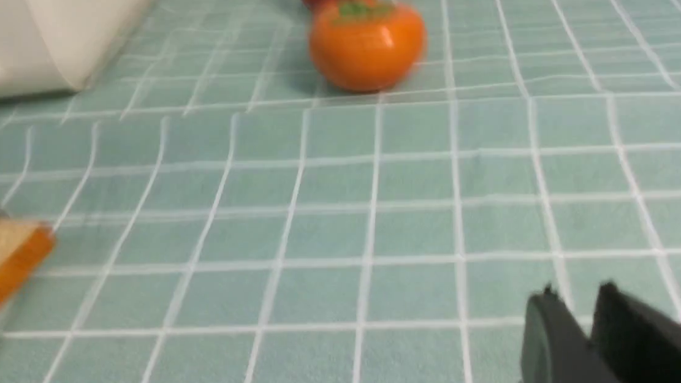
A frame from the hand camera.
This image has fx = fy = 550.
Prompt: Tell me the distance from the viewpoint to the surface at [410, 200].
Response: ~33.2 centimeters

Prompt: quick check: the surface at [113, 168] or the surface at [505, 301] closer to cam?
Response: the surface at [505, 301]

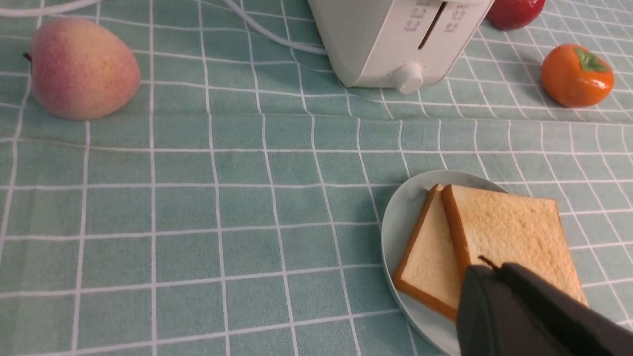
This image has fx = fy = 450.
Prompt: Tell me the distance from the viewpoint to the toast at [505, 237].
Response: ~38.6 centimeters

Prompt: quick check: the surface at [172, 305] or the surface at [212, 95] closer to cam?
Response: the surface at [172, 305]

